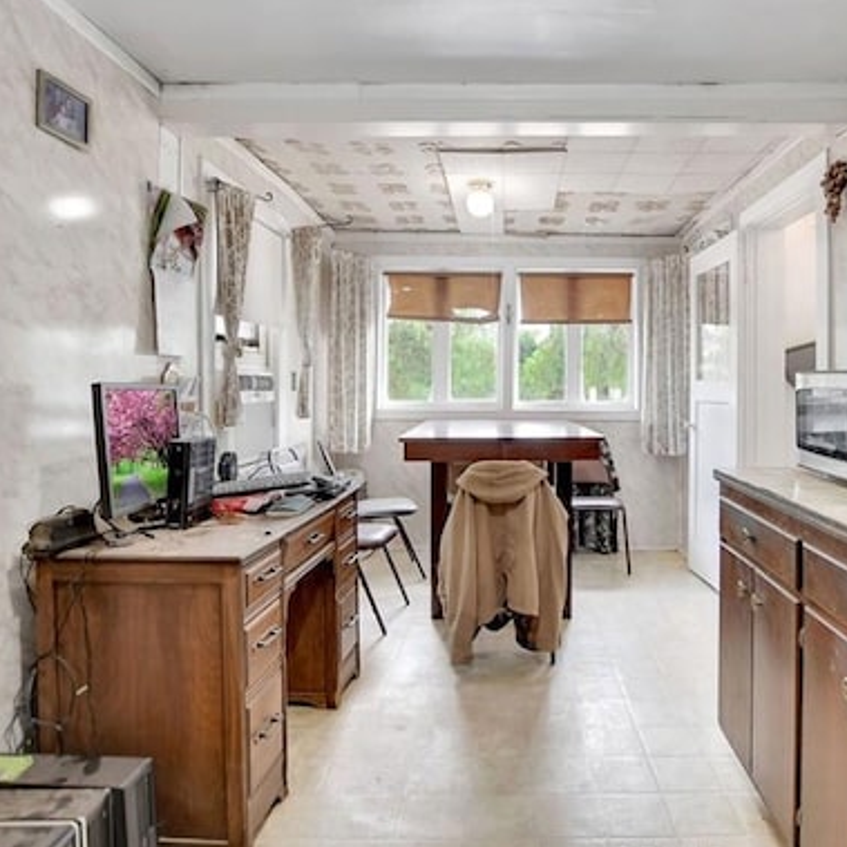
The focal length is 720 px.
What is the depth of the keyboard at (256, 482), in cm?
265.4
